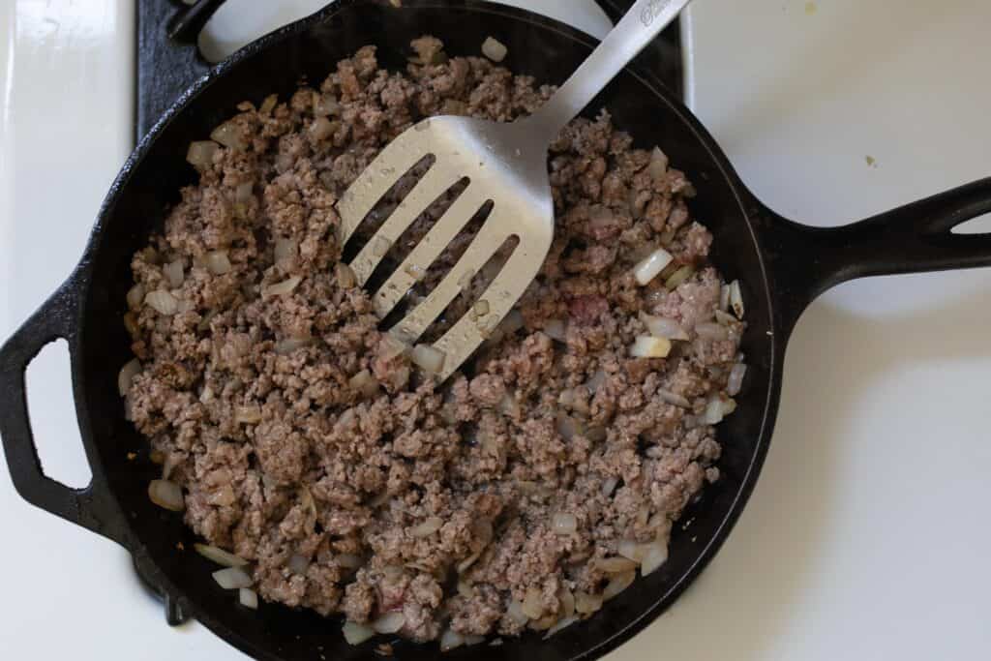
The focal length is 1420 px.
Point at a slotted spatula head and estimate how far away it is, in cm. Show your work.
Position in the image: (489, 181)
Edge pixels: (439, 375), (487, 122)
Span in the image = √((487 - 439)² + (375 - 122)²) = 258 px
True span ≈ 10.3 cm
Distance = focal length × true span / span in the image = 1420 × 10.3 / 258 = 56.7 cm
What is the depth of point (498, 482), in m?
0.589
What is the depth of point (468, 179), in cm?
56.8
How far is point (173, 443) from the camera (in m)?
0.578
